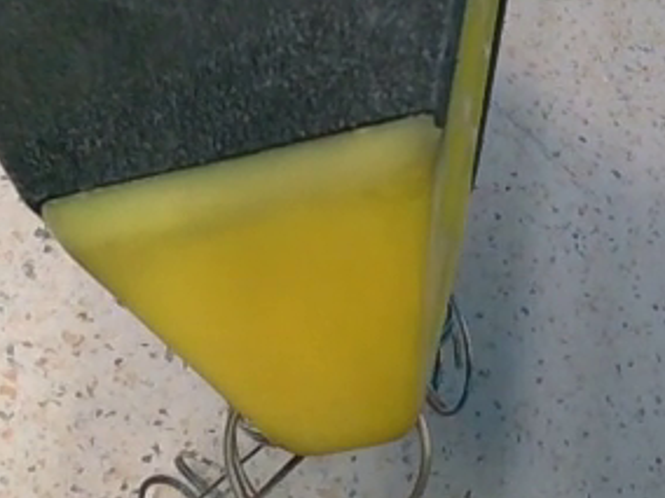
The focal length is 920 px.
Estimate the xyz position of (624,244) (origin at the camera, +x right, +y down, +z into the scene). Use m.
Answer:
(0.109, -0.002, 0.334)

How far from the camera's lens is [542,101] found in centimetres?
34.7

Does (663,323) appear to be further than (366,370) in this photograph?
Yes

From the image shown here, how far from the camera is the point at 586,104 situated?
13.98 inches

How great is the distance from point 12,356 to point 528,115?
200 mm

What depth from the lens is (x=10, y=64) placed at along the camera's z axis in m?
0.080

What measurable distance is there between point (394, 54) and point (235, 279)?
0.078ft

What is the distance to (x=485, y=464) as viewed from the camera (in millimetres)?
279

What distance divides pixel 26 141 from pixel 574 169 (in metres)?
0.286

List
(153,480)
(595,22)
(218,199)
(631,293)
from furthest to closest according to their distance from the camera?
1. (595,22)
2. (631,293)
3. (153,480)
4. (218,199)

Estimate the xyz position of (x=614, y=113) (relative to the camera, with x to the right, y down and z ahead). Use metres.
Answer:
(0.113, -0.054, 0.360)

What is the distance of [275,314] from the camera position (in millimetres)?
83

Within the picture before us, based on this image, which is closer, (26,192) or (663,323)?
(26,192)

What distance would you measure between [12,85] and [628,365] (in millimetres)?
273

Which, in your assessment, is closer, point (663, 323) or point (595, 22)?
point (663, 323)

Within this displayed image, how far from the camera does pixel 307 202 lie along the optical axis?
75 millimetres

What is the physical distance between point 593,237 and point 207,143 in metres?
0.275

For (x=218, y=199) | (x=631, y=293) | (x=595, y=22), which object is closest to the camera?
(x=218, y=199)

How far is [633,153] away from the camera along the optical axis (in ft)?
1.162

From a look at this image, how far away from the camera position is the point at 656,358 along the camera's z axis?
1.045 ft

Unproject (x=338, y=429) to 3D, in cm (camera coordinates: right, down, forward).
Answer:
(0.1, 1.8, 9.3)

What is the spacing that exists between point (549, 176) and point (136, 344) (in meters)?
0.163

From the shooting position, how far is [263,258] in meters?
0.079
